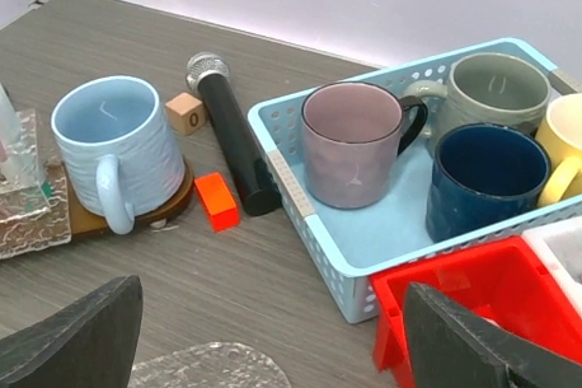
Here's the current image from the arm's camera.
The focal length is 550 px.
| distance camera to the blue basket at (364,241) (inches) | 19.6 |
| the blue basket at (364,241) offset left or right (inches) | 3.1 right |
